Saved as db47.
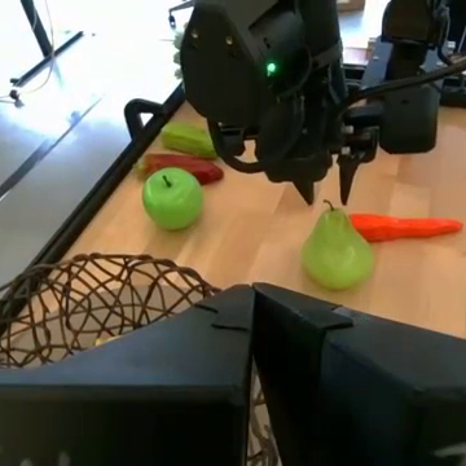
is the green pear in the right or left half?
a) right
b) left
a
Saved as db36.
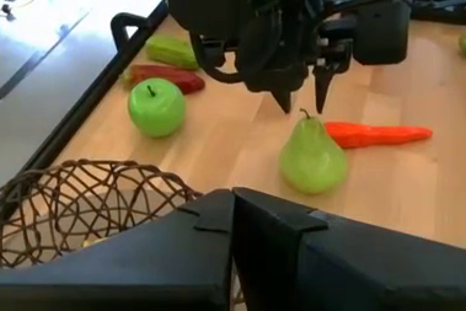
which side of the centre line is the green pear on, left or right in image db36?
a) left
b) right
b
